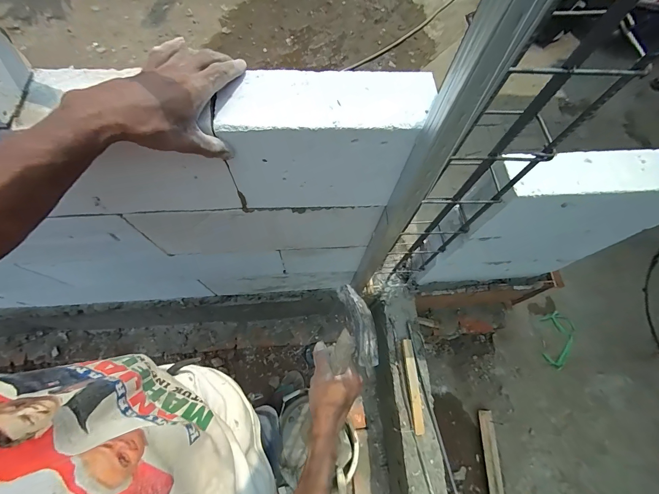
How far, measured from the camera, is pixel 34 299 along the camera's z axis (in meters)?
1.000

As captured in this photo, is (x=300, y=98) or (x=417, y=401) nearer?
(x=300, y=98)

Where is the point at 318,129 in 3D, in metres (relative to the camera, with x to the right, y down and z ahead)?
(-0.014, -0.144, 0.376)

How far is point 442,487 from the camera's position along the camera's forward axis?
37.50 inches

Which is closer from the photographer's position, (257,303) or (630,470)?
(257,303)

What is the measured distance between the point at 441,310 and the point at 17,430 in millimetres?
1419

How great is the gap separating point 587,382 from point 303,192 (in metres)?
1.734

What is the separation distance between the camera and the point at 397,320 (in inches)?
44.31

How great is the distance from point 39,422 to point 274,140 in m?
0.348

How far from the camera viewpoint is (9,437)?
21.1cm

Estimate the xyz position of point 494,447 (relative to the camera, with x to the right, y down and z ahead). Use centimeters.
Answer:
(71.3, 86.4, 132.0)

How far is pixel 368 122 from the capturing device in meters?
0.379

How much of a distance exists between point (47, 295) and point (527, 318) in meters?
2.067

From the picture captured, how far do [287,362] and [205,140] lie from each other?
1206mm

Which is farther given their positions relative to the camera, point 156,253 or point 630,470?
point 630,470

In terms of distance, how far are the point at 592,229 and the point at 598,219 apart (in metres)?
0.071

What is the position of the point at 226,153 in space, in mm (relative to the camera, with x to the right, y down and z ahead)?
(-132, -120, 390)

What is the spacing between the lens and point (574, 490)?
1.298 metres

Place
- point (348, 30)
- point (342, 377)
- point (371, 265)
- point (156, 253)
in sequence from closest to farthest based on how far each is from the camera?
1. point (342, 377)
2. point (156, 253)
3. point (371, 265)
4. point (348, 30)

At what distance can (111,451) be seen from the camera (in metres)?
0.236

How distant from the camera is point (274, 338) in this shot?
1376 mm

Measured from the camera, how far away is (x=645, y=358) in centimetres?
153.5

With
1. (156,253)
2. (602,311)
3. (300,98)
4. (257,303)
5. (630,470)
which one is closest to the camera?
(300,98)
